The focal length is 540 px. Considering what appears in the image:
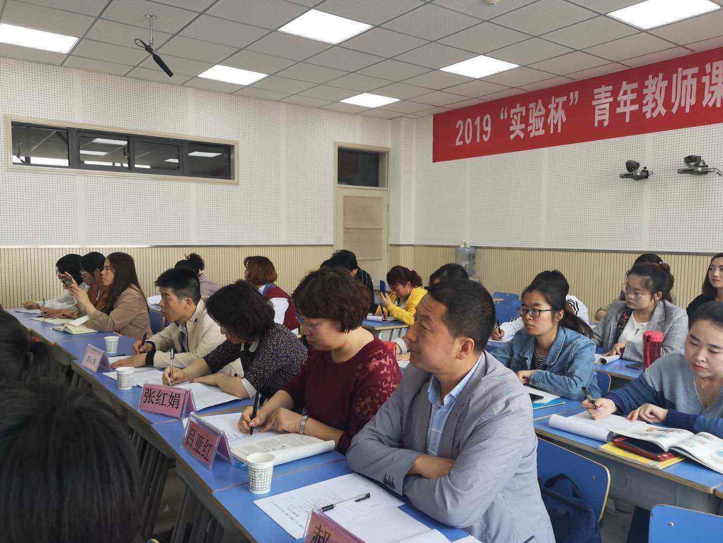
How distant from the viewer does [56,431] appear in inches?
24.3

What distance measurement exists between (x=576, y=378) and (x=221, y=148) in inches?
246

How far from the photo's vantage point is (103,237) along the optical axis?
6.74 meters

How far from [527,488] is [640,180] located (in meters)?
5.73

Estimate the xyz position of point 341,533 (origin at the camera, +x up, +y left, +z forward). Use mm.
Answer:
(-565, 44, 1159)

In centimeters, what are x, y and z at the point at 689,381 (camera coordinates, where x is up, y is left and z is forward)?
(-47, -140, 230)

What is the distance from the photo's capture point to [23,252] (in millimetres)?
6275

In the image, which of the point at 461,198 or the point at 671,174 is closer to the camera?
the point at 671,174

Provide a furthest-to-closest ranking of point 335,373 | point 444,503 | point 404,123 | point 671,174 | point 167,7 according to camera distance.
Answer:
point 404,123
point 671,174
point 167,7
point 335,373
point 444,503

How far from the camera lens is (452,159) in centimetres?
838

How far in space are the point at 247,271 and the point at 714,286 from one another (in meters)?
4.24

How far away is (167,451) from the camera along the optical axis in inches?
84.9

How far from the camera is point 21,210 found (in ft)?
20.5

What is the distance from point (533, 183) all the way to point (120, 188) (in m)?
5.42

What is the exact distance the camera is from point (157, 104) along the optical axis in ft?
22.9

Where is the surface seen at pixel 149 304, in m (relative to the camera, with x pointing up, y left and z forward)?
(-0.37, 2.36, 6.00)

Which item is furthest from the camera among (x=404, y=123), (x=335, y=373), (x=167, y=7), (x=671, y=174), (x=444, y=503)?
(x=404, y=123)

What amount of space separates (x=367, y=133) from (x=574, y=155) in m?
3.35

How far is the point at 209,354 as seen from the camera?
2.94 m

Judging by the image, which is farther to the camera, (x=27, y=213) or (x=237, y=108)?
(x=237, y=108)

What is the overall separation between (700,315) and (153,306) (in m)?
5.19

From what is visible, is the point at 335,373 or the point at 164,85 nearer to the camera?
the point at 335,373

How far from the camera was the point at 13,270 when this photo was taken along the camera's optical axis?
6.24 m
